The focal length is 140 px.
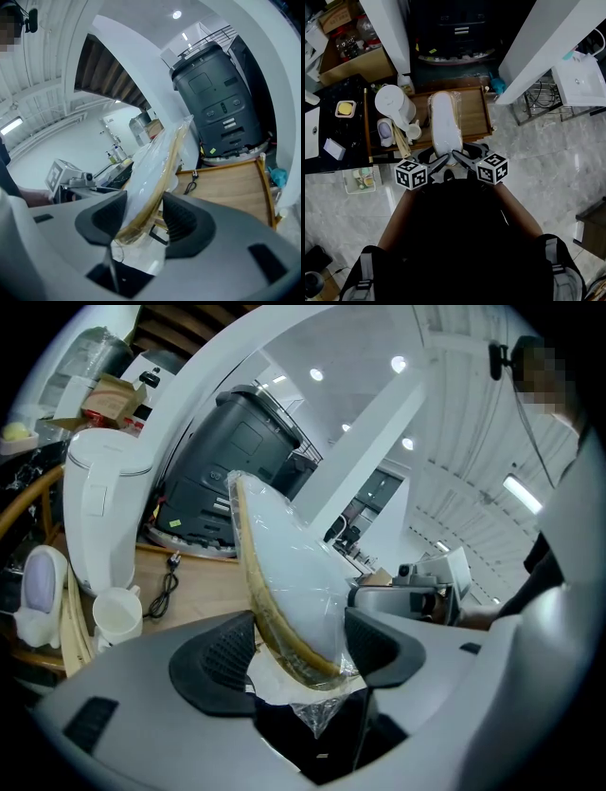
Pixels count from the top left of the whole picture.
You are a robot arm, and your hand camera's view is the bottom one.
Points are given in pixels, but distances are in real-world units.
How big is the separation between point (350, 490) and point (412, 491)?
2.894m

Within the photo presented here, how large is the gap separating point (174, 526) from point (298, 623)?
910 millimetres

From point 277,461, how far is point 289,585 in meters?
0.938

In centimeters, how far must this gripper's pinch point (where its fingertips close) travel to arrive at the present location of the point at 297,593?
2.5

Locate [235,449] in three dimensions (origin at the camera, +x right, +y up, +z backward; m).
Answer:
(-0.341, 0.486, -0.619)

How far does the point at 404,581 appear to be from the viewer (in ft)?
0.573

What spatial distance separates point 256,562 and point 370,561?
5772 mm

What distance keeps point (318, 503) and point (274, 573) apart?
77.3 centimetres

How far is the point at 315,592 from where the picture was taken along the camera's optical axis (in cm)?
10.2

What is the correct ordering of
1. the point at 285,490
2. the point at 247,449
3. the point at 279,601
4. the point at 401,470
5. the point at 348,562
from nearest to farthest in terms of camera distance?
the point at 279,601 → the point at 247,449 → the point at 285,490 → the point at 348,562 → the point at 401,470

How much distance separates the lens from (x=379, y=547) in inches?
200.58

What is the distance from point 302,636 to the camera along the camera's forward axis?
3.22 inches

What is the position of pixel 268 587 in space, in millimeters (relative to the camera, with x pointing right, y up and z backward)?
(-21, -29, -89)

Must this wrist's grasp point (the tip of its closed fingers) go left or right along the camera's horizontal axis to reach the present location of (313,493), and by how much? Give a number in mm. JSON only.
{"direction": "right", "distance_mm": 64}

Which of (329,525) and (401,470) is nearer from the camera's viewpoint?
(329,525)

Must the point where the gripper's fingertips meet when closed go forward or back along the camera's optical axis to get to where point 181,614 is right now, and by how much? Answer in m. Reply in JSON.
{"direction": "forward", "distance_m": 0.127}

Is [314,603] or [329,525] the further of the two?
[329,525]

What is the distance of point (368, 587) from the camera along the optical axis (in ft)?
0.385

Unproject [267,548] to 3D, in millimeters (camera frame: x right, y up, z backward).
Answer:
(-25, -3, -102)

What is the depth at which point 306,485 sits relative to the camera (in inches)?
35.31

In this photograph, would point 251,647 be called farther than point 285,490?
No

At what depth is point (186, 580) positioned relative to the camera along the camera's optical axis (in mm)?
306

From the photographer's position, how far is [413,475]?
2130mm

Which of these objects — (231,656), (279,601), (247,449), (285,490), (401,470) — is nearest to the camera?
(231,656)

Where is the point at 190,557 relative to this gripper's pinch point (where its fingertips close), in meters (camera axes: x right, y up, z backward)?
(-0.338, 0.011, -0.252)

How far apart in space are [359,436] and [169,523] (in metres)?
1.239

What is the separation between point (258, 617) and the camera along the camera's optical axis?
87 millimetres
